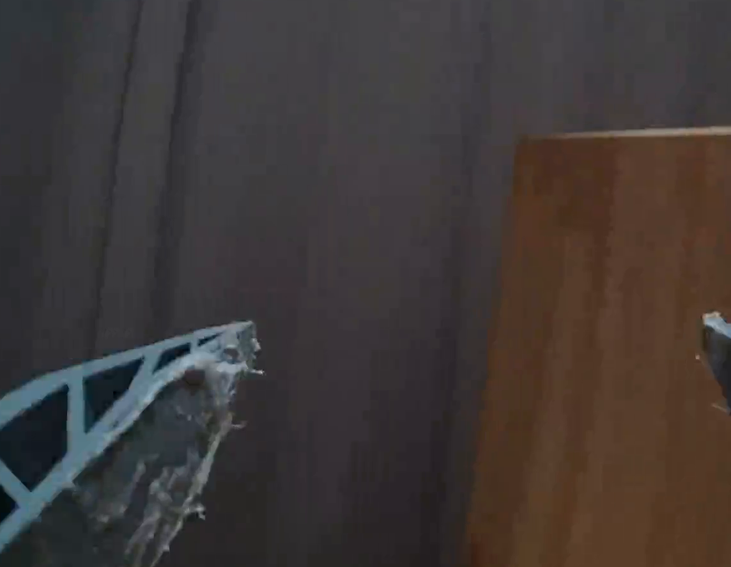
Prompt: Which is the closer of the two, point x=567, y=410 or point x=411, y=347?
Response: point x=567, y=410

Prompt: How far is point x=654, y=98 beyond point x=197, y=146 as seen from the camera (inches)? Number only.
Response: 5.7

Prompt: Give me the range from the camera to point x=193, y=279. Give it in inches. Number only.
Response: 36.4

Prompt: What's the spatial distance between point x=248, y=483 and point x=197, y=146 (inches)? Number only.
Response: 19.7

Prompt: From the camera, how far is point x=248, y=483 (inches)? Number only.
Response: 39.2

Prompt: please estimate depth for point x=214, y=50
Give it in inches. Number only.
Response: 34.6

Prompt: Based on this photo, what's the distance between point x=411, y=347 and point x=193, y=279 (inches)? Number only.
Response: 13.7

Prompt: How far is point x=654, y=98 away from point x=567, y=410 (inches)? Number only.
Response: 34.9

